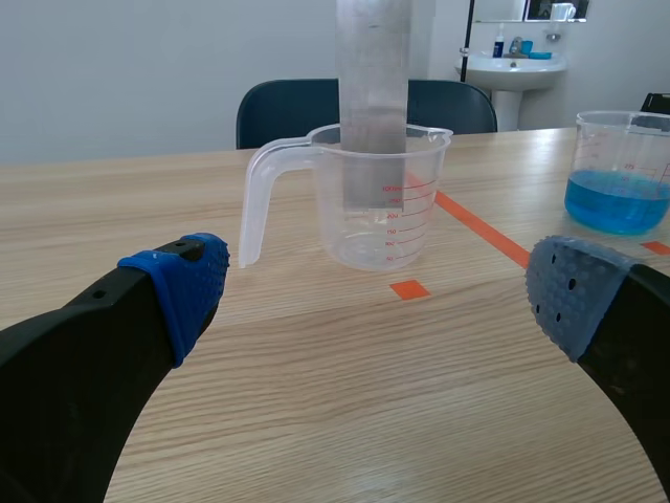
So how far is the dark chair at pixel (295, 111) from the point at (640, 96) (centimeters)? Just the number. 191.1
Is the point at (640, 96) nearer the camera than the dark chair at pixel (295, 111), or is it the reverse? dark chair at pixel (295, 111)
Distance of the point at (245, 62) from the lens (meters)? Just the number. 0.990
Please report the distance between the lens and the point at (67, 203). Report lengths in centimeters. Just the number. 40.1
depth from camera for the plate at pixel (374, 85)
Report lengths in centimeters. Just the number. 24.5
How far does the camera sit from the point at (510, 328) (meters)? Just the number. 0.241
